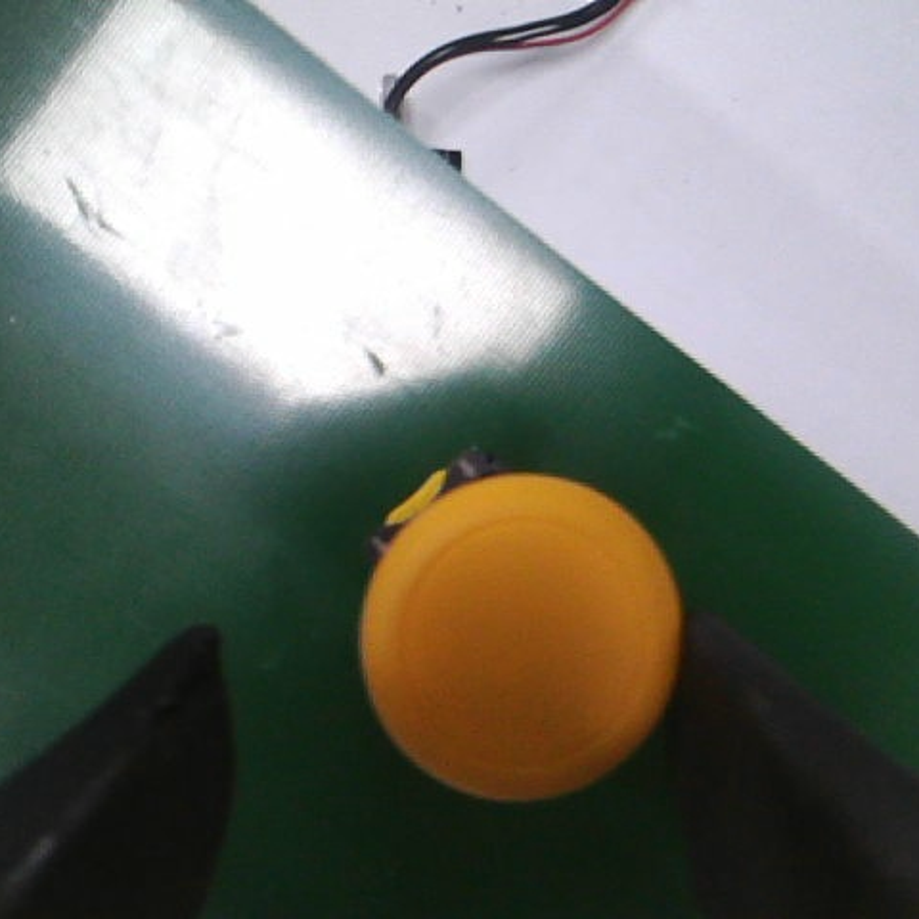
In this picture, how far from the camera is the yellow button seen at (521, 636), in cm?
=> That's 10.7 centimeters.
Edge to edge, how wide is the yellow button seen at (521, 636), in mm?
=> Something like 37 millimeters.
